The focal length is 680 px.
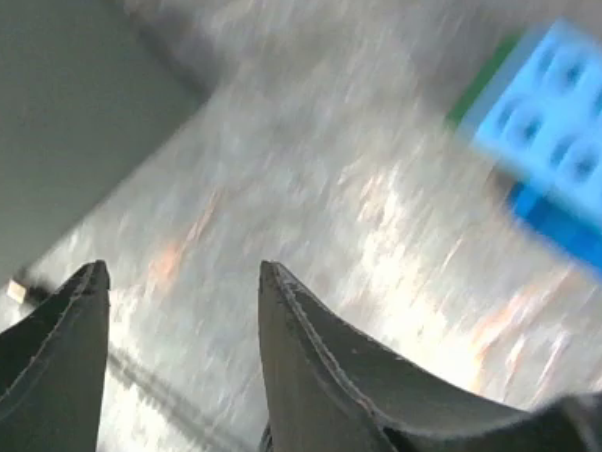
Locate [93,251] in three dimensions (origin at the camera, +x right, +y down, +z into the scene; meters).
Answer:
(-0.076, 0.009, 0.240)

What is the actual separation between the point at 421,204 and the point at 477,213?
0.061 ft

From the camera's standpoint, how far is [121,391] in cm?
25.2

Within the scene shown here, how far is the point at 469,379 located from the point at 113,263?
0.434ft

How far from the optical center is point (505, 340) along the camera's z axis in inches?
9.70

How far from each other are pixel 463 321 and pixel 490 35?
96 mm

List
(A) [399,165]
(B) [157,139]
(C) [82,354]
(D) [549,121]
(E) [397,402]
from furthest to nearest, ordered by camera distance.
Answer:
(A) [399,165]
(B) [157,139]
(D) [549,121]
(C) [82,354]
(E) [397,402]

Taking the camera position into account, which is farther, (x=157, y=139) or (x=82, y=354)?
(x=157, y=139)

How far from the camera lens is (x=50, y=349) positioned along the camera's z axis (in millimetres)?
90

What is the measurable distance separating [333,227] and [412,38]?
67 mm

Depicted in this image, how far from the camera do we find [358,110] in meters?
0.230

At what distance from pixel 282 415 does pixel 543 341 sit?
0.530 ft

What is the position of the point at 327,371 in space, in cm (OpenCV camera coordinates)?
(0.3, 1.8, 8.9)

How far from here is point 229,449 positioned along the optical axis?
25.6 centimetres

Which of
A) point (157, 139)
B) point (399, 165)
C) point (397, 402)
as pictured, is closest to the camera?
point (397, 402)

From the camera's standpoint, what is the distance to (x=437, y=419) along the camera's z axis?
0.070 meters

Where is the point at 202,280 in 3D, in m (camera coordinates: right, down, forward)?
(-0.036, 0.020, 0.242)

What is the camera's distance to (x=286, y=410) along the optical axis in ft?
0.340

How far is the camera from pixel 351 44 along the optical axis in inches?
8.89

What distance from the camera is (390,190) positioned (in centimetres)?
23.6

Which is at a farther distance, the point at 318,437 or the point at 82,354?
the point at 82,354

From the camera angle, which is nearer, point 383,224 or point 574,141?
point 574,141

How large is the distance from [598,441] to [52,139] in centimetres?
20.0
